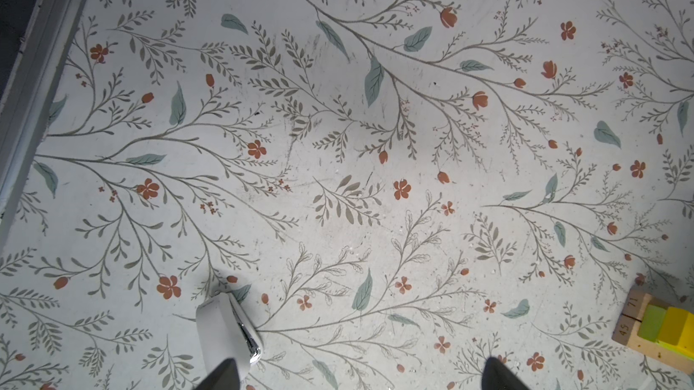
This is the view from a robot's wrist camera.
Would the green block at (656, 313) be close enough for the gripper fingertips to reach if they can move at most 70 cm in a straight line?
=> Yes.
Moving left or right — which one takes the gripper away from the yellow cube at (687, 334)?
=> Left.
